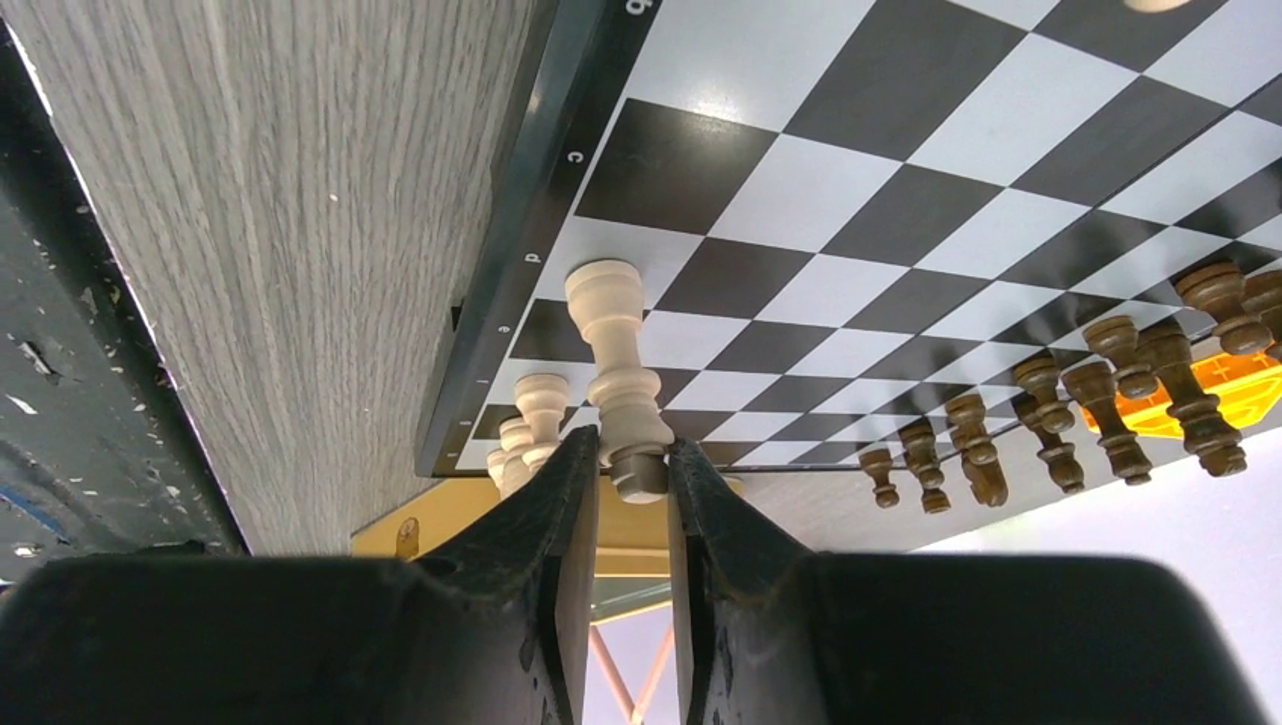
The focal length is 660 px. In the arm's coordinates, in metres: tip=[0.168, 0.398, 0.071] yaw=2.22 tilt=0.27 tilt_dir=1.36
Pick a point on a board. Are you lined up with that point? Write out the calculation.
Board: at (906, 182)
Going straight down, the gripper lands at: (606, 298)
Gap right in the picture ≈ 0.068 m
Gap up in the picture ≈ 0.033 m
Picture right, in the arm's axes = (cos(yaw), sin(yaw)) = (cos(2.22), sin(2.22)) = (-0.605, 0.797)
Picture up, in the arm's axes = (-sin(yaw), cos(yaw)) = (-0.797, -0.605)
Move = gap right * picture right + gap up * picture up = 0.068 * (-0.605, 0.797) + 0.033 * (-0.797, -0.605) = (-0.067, 0.034) m
Target = tip + move = (0.168, 0.398) + (-0.067, 0.034) = (0.101, 0.432) m
Distance to move = sqrt((-0.067)^2 + 0.034^2) = 0.075 m
Lined up (within 0.02 m)? 0.075 >= 0.02, so no
